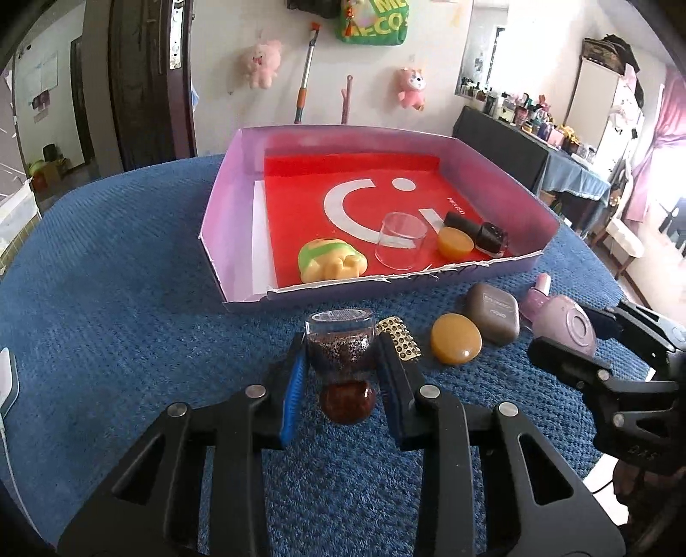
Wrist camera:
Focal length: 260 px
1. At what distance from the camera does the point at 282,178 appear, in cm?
about 31 centimeters
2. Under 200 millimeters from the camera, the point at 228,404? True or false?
true
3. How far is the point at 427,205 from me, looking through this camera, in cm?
about 30 centimeters
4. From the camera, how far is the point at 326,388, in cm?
about 10 centimeters
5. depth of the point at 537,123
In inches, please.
about 46 inches
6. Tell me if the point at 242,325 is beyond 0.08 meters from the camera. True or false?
true
